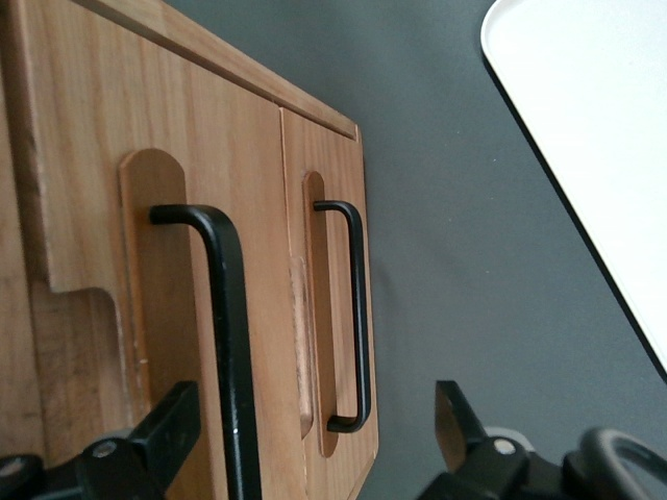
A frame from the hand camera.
1. How far to the side of the end effector does the black handle seen at (339, 424) lie? Reply in plain English.
Best guess: 1.0 centimeters to the right.
2. How much further along its pointing direction must the tool tip go to reach the level of the black handle seen at (339, 424)? Reply in plain English.
The black handle seen at (339, 424): 13.1 centimeters.
3. Report the black handle seen at (339, 424)'s offset above or below the gripper's aim line in the gripper's frame. Reply in plain English.
Nudge it 9.3 centimeters down.
